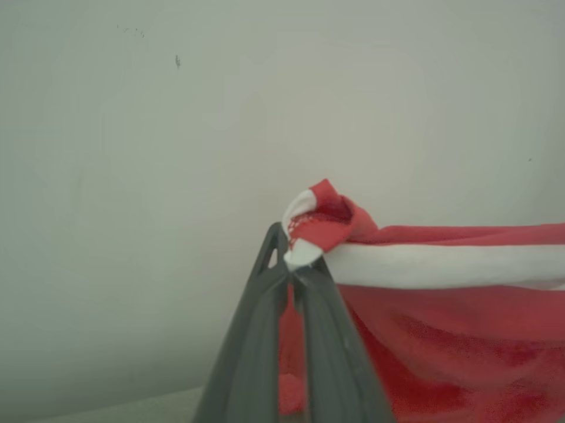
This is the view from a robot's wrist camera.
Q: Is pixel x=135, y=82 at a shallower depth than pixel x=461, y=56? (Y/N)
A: Y.
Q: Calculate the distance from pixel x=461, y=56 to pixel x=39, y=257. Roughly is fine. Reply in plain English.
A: Measured in 3D, the distance from pixel x=461, y=56 to pixel x=39, y=257 is 537 mm.
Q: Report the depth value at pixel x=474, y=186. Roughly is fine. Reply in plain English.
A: The camera depth at pixel x=474, y=186 is 467 mm.
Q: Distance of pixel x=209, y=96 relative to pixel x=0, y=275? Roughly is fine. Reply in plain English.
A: The estimated distance from pixel x=209, y=96 to pixel x=0, y=275 is 268 mm.
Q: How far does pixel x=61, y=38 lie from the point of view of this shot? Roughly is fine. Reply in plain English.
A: Measured from the camera, pixel x=61, y=38 is 220 mm away.
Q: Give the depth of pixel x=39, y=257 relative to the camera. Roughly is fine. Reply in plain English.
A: The distance from the camera to pixel x=39, y=257 is 268 mm.
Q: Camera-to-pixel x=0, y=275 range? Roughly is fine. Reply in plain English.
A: From the look of it, pixel x=0, y=275 is 260 mm from the camera.
